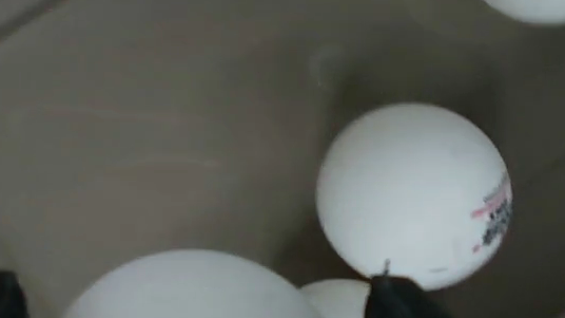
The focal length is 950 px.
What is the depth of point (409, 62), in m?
0.24
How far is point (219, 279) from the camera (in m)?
0.11
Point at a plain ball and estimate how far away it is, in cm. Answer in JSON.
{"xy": [411, 185], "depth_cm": 20.1}
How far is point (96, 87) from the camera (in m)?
0.23
